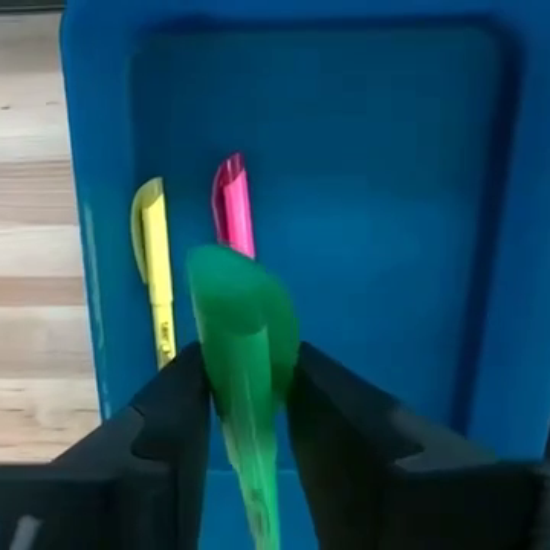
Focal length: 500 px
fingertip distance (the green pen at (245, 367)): 1.8 cm
